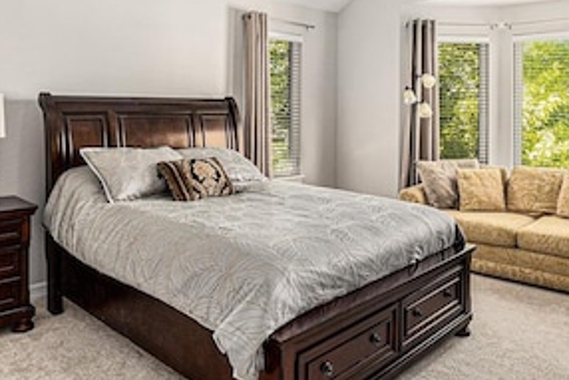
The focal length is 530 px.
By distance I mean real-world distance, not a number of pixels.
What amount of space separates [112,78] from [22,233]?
60.7 inches

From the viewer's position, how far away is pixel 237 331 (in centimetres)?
232

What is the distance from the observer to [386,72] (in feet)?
19.7

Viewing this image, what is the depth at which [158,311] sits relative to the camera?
2.99 meters

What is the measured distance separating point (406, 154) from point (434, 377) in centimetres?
328

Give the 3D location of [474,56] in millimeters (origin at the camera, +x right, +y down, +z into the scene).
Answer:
(2222, -1565, 5958)

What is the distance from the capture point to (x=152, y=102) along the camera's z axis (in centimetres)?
457

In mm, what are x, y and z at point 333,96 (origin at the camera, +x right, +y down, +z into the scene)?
(621, -1193, 6542)

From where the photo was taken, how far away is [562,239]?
414 centimetres

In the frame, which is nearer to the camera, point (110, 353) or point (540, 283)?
point (110, 353)

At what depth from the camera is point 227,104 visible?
5134mm

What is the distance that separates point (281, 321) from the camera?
2306 millimetres

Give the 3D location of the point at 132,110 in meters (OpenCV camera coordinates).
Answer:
(-1.25, -0.68, 4.42)

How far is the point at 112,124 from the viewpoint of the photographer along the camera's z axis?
4.31m

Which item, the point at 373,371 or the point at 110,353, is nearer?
the point at 373,371

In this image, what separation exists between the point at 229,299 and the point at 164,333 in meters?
0.73

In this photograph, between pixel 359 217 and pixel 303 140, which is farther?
pixel 303 140

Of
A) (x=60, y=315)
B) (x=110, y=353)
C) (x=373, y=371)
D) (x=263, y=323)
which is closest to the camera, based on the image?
(x=263, y=323)

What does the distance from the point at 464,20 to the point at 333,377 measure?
15.4ft

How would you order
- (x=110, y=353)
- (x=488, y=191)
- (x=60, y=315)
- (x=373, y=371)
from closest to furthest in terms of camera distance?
(x=373, y=371) < (x=110, y=353) < (x=60, y=315) < (x=488, y=191)

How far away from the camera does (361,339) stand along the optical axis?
106 inches

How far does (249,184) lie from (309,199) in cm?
64

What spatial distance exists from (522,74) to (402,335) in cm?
401
